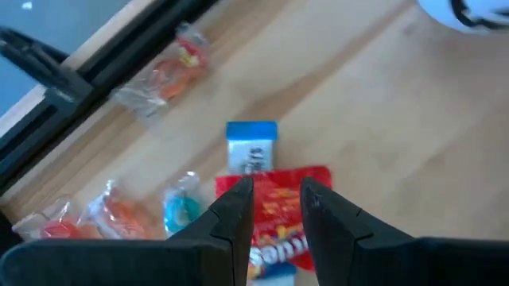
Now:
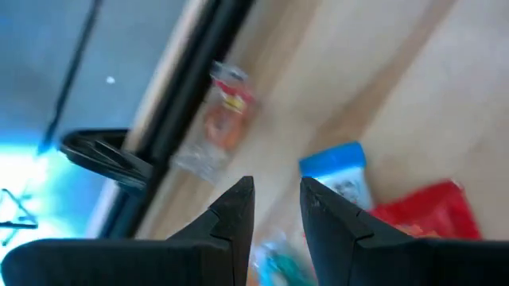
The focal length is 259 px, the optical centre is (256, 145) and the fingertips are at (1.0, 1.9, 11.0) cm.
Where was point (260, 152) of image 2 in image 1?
[197, 109]
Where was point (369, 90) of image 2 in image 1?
[294, 87]
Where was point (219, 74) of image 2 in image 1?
[185, 33]
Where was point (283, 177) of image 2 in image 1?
[211, 133]
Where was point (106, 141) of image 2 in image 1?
[46, 52]
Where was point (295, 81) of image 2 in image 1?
[245, 62]
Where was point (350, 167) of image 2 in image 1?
[264, 138]
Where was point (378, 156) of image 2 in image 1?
[286, 135]
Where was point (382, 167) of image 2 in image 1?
[287, 144]
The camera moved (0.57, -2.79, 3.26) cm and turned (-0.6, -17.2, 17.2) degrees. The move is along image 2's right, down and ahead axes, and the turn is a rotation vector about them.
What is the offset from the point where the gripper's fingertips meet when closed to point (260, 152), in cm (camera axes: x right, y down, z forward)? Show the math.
Match in image 1: (197, 109)
Lens distortion: small
Corrected for the turn = (197, 109) rotated by (0.6, 17.2, -17.2) degrees = (266, 114)
Parallax in y = 114 − 152 = -38 px
Pixels from centre = 114 − 145 = -31 px
Depth = (focal length × move down − pixels from centre × move ahead) ÷ parallax = (259 × (-2.79) − (-31) × 3.26) ÷ (-38) = (-722.61 − (-101.06)) ÷ (-38) = -621.55 ÷ (-38) = 16.4 cm
Right of the camera = (x − centre x) × depth ÷ focal length = (260 − 256) × 16.4 ÷ 259 = 0.3 cm
Down from the camera = (y − centre y) × depth ÷ focal length = (152 − 145) × 16.4 ÷ 259 = 0.4 cm
From the fingertips = (right, down, depth) − fingertips = (0.3, 0.4, 16.4) − (1.0, 1.9, 11.0) = (-0.7, -1.5, 5.4) cm
Between the fingers? no
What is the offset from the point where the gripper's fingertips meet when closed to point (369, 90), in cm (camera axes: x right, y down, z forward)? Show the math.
Match in image 1: (294, 87)
Lens distortion: small
Corrected for the turn = (294, 87) rotated by (0.6, 17.2, -17.2) degrees = (357, 57)
Parallax in y = 57 − 90 = -33 px
Pixels from centre = 57 − 145 = -88 px
Depth = (focal length × move down − pixels from centre × move ahead) ÷ parallax = (259 × (-2.79) − (-88) × 3.26) ÷ (-33) = (-722.61 − (-286.88)) ÷ (-33) = -435.73 ÷ (-33) = 13.2 cm
Right of the camera = (x − centre x) × depth ÷ focal length = (369 − 256) × 13.2 ÷ 259 = 5.8 cm
Down from the camera = (y − centre y) × depth ÷ focal length = (90 − 145) × 13.2 ÷ 259 = -2.8 cm
From the fingertips = (right, down, depth) − fingertips = (5.8, -2.8, 13.2) − (1.0, 1.9, 11.0) = (4.8, -4.7, 2.2) cm
Between the fingers? no
